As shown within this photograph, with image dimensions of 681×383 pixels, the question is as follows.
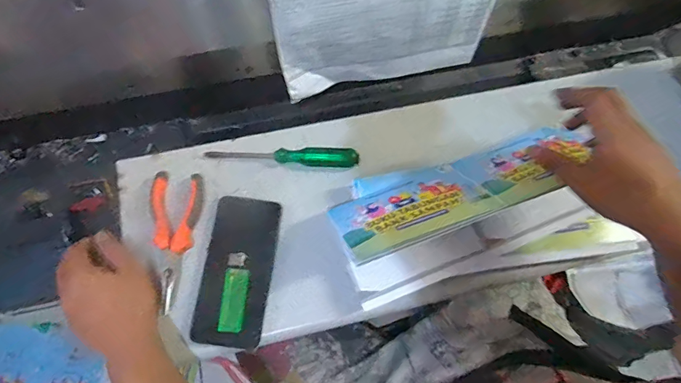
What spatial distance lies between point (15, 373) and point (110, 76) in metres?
0.904

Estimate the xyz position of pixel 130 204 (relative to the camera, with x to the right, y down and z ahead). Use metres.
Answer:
(-0.243, 0.015, 0.472)

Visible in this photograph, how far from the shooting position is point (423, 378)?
0.487m

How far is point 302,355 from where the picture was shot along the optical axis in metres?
0.539

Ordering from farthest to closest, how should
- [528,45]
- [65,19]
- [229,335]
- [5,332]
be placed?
[5,332]
[528,45]
[65,19]
[229,335]

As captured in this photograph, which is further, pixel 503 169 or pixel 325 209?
pixel 325 209

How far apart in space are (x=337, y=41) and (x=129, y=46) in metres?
0.274

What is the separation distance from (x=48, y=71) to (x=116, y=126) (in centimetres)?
14.7

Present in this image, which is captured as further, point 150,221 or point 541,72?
point 541,72

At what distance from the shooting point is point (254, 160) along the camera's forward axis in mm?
494

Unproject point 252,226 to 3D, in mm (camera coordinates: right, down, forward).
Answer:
(-104, 41, 479)

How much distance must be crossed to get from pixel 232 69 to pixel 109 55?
0.160 meters

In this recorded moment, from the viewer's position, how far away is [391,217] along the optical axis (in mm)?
408

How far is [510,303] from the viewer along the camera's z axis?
52.1 cm

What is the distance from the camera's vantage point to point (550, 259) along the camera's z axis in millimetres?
468

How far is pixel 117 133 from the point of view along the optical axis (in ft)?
2.147

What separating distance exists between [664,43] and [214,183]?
781mm

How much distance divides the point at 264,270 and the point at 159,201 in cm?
14.6

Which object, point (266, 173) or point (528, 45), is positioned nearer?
point (266, 173)

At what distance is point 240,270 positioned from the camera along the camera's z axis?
447 millimetres

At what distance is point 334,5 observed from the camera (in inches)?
19.76

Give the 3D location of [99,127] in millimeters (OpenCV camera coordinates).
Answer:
(-375, -100, 635)

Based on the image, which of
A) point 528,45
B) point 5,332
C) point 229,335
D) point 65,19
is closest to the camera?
point 229,335
